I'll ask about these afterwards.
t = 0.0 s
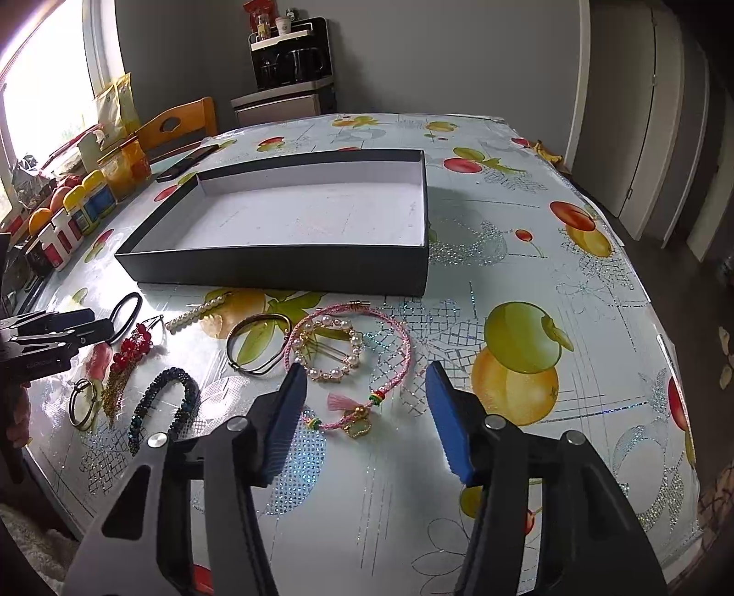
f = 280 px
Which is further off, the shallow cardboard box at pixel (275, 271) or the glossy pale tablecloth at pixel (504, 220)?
the glossy pale tablecloth
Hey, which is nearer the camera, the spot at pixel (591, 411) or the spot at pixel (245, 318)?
the spot at pixel (591, 411)
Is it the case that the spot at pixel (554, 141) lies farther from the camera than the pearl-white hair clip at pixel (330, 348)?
yes
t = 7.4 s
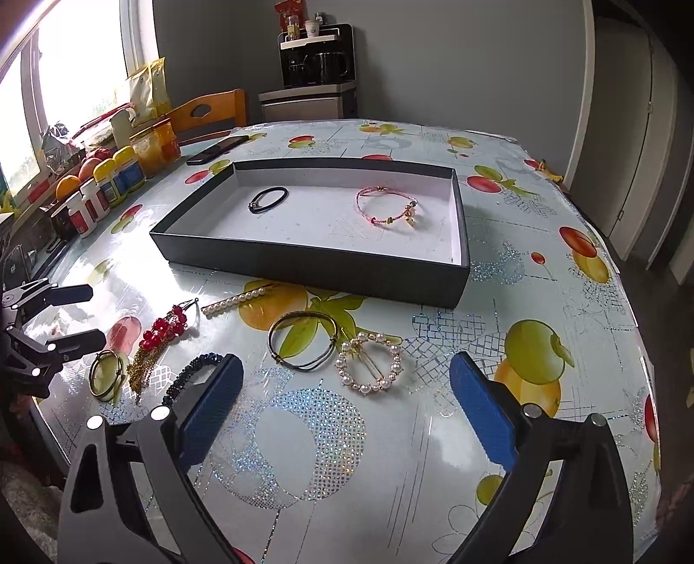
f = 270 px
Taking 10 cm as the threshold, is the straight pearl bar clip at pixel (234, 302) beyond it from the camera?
yes
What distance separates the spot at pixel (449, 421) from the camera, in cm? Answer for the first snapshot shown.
~8.4 cm
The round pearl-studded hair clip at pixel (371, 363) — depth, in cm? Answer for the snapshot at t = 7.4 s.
~16.1 cm
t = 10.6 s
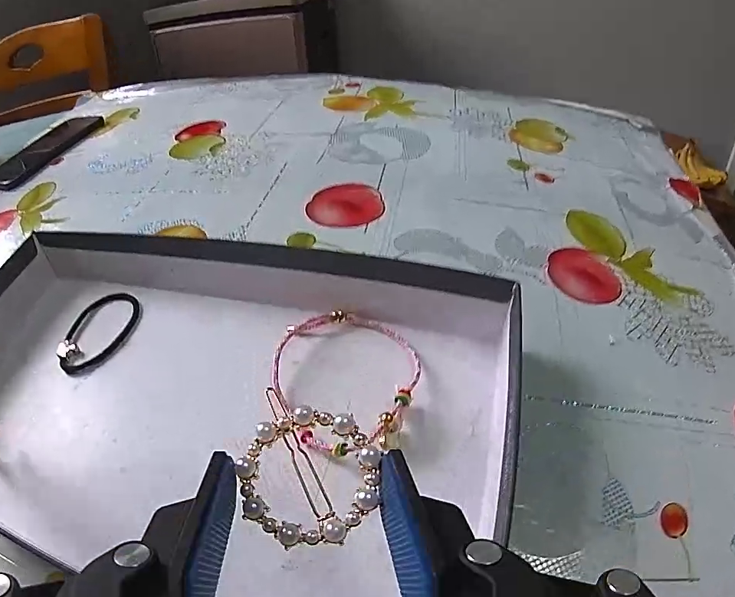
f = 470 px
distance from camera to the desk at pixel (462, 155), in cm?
~38.8 cm
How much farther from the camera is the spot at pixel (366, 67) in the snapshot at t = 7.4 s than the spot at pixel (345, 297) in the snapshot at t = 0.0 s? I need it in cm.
85.7 cm
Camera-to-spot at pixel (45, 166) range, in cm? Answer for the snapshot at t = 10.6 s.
~42.7 cm
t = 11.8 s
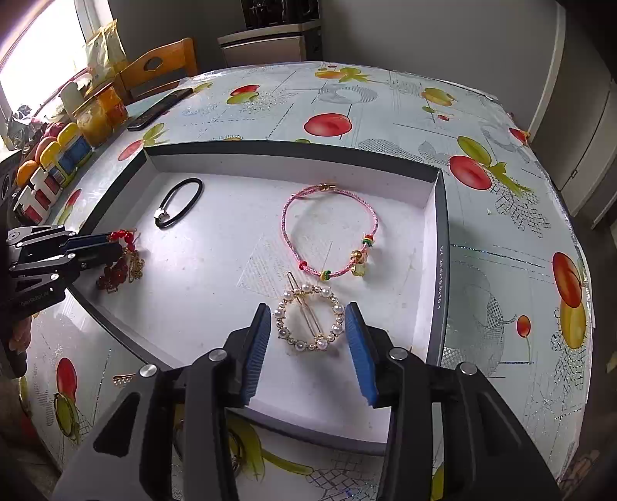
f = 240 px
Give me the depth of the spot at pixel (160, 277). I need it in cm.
~16.0 cm
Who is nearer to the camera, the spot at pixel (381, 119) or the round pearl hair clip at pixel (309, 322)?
the round pearl hair clip at pixel (309, 322)
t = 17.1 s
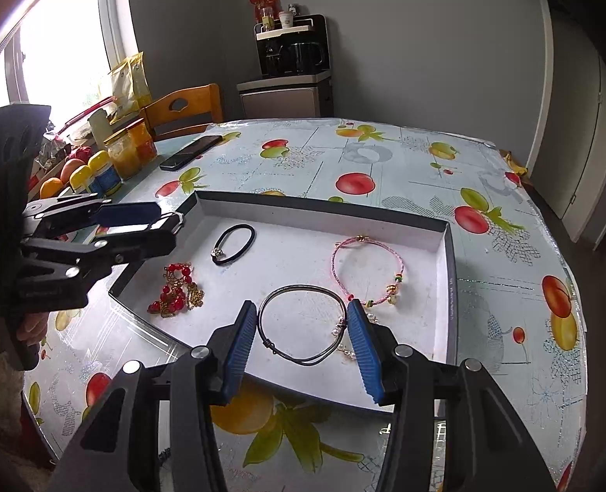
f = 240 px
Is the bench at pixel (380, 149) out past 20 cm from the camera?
yes
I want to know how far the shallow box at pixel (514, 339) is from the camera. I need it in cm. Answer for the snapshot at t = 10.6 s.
~19.1 cm
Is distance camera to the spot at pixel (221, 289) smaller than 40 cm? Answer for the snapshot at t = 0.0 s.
yes
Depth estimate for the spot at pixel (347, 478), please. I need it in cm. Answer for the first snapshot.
~11.5 cm
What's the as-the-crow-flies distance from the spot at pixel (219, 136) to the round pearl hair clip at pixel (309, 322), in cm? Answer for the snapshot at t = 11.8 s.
~25.1 cm
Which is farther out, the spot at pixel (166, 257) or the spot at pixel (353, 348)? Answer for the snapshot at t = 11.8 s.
the spot at pixel (166, 257)
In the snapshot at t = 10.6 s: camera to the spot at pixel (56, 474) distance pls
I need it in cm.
~17.2 cm
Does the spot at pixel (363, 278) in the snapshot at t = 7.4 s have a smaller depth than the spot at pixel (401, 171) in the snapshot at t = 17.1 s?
yes
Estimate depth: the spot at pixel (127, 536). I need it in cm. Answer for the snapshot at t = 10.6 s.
~15.5 cm
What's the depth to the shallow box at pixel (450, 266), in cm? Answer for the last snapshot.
~16.5 cm
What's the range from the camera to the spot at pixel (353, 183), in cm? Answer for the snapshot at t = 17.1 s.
~32.2 cm
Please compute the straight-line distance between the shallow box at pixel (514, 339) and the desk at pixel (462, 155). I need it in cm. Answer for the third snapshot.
~24.2 cm
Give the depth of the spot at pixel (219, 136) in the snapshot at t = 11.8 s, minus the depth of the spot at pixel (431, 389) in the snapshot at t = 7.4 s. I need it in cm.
11.5 cm
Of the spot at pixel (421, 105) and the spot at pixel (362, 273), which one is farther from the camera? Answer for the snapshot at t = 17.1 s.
the spot at pixel (421, 105)
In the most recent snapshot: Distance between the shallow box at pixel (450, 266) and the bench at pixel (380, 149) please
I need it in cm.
~30.0 cm
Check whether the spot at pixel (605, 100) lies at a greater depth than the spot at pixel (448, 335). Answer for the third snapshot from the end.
yes
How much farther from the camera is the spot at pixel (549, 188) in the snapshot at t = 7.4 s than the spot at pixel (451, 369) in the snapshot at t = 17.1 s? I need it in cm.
26.2 cm
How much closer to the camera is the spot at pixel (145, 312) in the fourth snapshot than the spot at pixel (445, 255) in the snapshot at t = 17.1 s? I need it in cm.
4.2 cm
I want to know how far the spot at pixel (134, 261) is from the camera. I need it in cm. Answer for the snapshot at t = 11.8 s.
~17.0 cm
